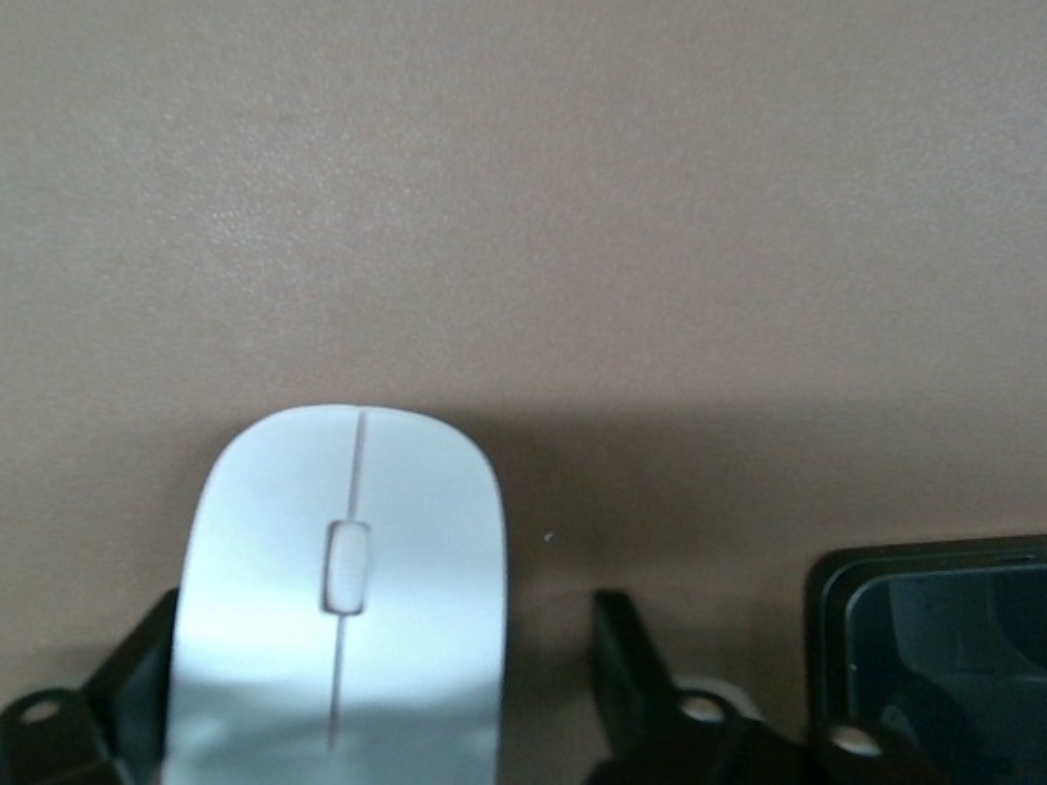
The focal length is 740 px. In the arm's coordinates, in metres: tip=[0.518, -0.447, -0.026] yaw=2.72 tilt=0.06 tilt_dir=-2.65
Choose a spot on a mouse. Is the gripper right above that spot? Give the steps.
Mouse: pixel (340, 622)
Spot straight below the gripper: (399, 616)
Error right in the image ≈ -0.009 m
Error up in the image ≈ 0.015 m
Image right, in the arm's axes = (cos(yaw), sin(yaw)) = (cos(2.72), sin(2.72)) = (-0.912, 0.409)
Image up, in the arm's axes = (-sin(yaw), cos(yaw)) = (-0.409, -0.912)
Move = error right · image right + error up · image up = -0.009 · (-0.912, 0.409) + 0.015 · (-0.409, -0.912) = (0.002, -0.017) m
Target = tip + move = (0.518, -0.447) + (0.002, -0.017) = (0.520, -0.464) m
Distance to move = √(0.002² + (-0.017)²) = 0.017 m
Lined up (within 0.02 m)? 0.017 < 0.02, so yes
